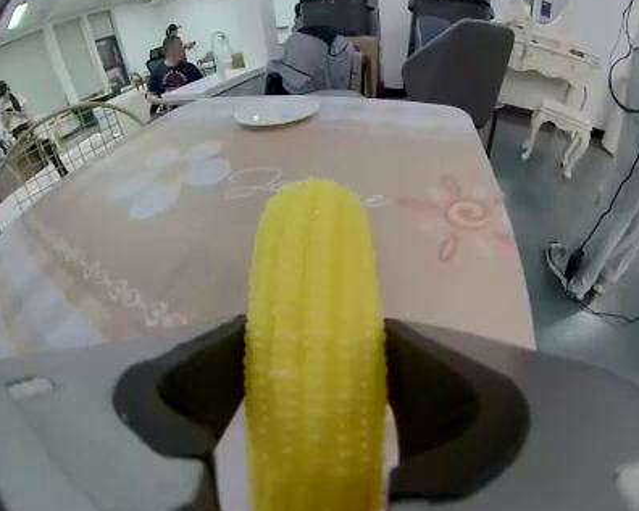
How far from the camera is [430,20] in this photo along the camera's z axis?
0.90m

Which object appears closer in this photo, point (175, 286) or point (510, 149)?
point (175, 286)

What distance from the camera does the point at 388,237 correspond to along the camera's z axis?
187 millimetres

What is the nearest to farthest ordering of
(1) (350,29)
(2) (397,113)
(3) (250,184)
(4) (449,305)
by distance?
(4) (449,305), (3) (250,184), (2) (397,113), (1) (350,29)

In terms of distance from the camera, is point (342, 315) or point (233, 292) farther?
point (233, 292)

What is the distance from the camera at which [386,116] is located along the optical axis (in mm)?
337

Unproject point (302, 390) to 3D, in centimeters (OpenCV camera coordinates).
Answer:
(-0.5, 4.3, 7.5)

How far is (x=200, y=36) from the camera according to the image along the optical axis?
12.648ft

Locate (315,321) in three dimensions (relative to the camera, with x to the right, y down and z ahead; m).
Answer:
(-0.001, 0.022, 0.080)

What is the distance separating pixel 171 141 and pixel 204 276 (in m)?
0.32

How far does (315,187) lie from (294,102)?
39.8 cm

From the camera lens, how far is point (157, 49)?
2472 millimetres

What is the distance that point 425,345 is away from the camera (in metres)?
0.07

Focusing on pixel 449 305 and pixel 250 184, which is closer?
pixel 449 305

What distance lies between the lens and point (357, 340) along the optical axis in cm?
8.0

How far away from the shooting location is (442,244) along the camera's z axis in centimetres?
17.8

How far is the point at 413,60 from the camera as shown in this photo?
57.0 cm

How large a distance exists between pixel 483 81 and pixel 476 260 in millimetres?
876

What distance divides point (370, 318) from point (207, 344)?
0.177 ft

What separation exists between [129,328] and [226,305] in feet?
0.25

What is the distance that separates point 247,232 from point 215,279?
0.161 ft

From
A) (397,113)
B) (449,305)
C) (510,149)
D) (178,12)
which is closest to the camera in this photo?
(449,305)

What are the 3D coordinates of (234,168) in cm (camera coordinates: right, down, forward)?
(-10.3, -10.2, 26.8)
